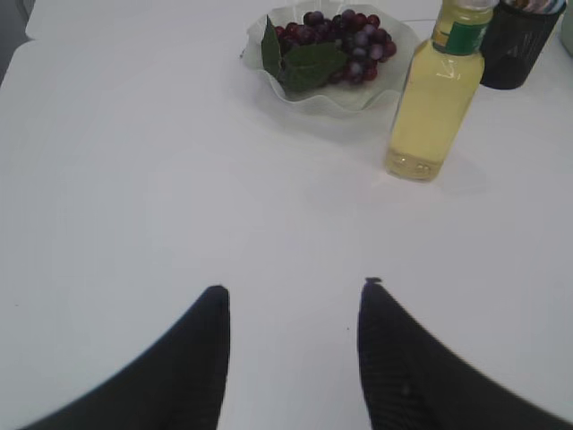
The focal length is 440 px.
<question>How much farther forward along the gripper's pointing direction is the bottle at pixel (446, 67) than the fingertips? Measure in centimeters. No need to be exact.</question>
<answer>Estimated 28 centimeters.</answer>
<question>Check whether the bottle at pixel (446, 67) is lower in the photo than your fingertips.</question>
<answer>No.</answer>
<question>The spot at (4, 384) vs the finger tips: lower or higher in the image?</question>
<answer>The spot at (4, 384) is lower in the image.</answer>
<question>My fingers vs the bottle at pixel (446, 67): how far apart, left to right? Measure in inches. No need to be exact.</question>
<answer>Best guess: 5 inches to the right.</answer>
